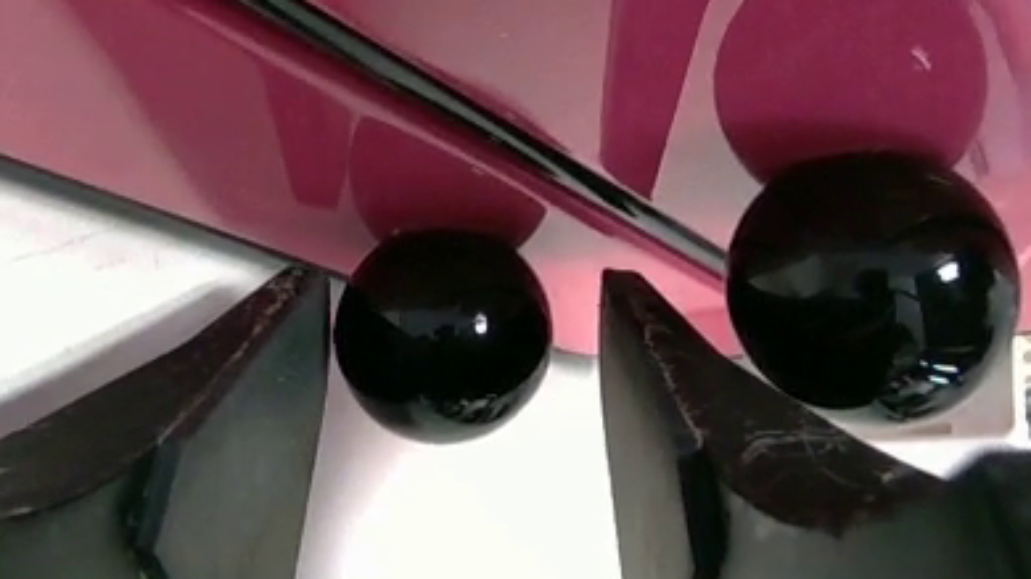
Prompt: What's the grasp width for the knob located at <873, 268>? Use cm. Round it.
Response: 3

Prompt: What depth does the camera see the knob located at <873, 268> at? Use cm. Round it.
Response: 10

